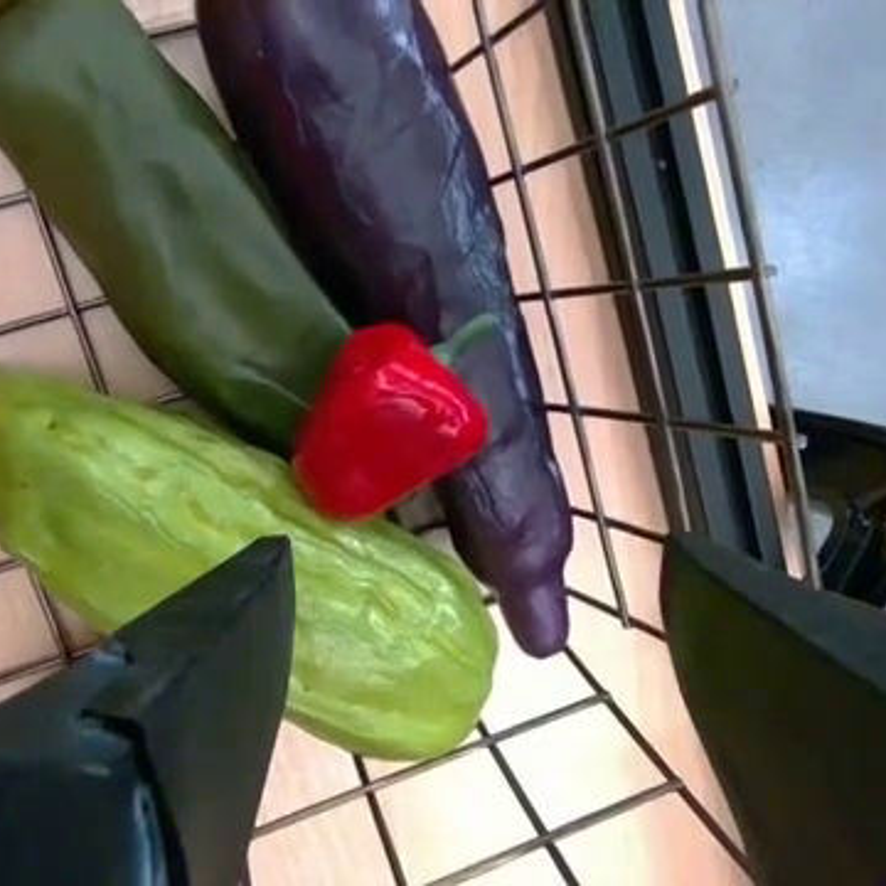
(1) To crop away whatever lies beyond the eggplant, on the side opposite the dark cucumber, which edge of the image would you trim, right or left?
Solution: Right
(2) To crop the red chilli out of this picture while leaving the dark cucumber in, which edge, right or left, should the crop come from?
Solution: Right
(3) If objects were handed over in order from the top of the image to the bottom, which of the dark cucumber or the red chilli would be handed over last?
Solution: The red chilli
